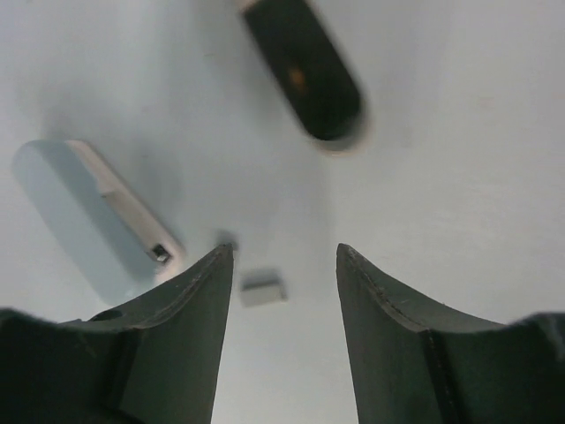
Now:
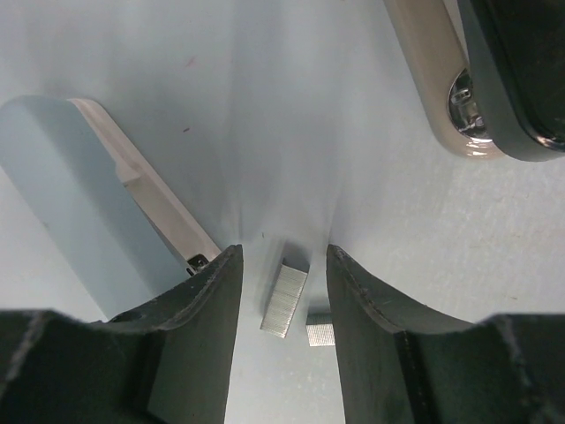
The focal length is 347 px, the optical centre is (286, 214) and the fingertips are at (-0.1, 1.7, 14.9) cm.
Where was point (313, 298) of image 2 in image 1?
[247, 271]
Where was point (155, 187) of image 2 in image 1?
[126, 198]
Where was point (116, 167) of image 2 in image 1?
[97, 184]
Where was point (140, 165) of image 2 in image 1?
[114, 183]
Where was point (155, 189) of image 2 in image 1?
[126, 199]
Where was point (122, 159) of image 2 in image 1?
[100, 179]
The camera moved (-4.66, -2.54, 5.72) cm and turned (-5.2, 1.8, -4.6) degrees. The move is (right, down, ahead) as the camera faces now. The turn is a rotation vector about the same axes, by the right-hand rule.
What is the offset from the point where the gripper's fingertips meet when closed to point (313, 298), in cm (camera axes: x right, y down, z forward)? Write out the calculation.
In image 1: (247, 271)
Lens distortion: small
With the camera's turn undone = (247, 271) rotated by (5.2, -1.8, 4.6) degrees = (233, 236)
Disparity in x = 233 - 313 = -80 px
Pixels from centre = 233 - 286 = -53 px
Depth = (focal length · move right - pixels from centre · move ahead) / disparity = (347 · (-4.66) - (-53) · 5.72) / (-80) = (-1617.02 - (-303.16)) / (-80) = -1313.86 / (-80) = 16.4 cm
Right of the camera = (x - centre x) · depth / focal length = (313 - 286) · 16.4 / 347 = 1.3 cm
Down from the camera = (y - centre y) · depth / focal length = (298 - 214) · 16.4 / 347 = 4.0 cm
Offset = (right, down, depth) - fingertips = (1.3, 4.0, 16.4) - (-0.1, 1.7, 14.9) = (1.4, 2.3, 1.5) cm
Is that point where the fingertips would close? no
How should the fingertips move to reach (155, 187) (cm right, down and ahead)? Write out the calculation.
In image 1: (126, 198)
Lens distortion: small
With the camera's turn undone = (126, 198) rotated by (5.2, -1.8, 4.6) degrees = (114, 152)
Disparity in x = 114 - 155 = -41 px
Pixels from centre = 114 - 286 = -172 px
Depth = (focal length · move right - pixels from centre · move ahead) / disparity = (347 · (-4.66) - (-172) · 5.72) / (-41) = (-1617.02 - (-983.84)) / (-41) = -633.18 / (-41) = 15.4 cm
Right of the camera = (x - centre x) · depth / focal length = (155 - 286) · 15.4 / 347 = -5.8 cm
Down from the camera = (y - centre y) · depth / focal length = (187 - 214) · 15.4 / 347 = -1.2 cm
Offset = (right, down, depth) - fingertips = (-5.8, -1.2, 15.4) - (-0.1, 1.7, 14.9) = (-5.7, -2.9, 0.5) cm
Is that point where the fingertips would close? no
